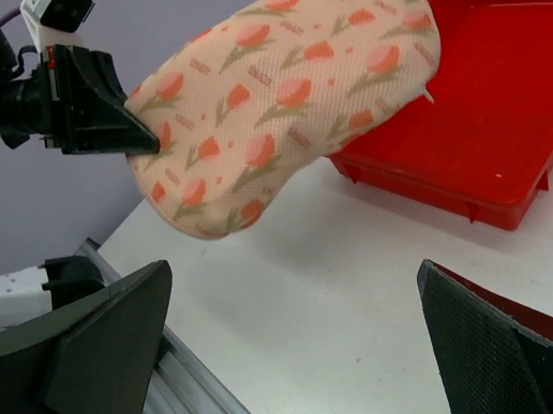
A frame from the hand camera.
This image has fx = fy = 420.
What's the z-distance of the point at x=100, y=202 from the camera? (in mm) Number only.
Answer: 873
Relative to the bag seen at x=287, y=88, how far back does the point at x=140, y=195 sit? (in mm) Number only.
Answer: 595
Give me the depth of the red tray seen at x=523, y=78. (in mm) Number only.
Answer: 551
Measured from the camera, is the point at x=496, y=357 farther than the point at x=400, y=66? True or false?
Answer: False.
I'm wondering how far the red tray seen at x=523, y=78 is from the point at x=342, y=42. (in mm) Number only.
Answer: 362
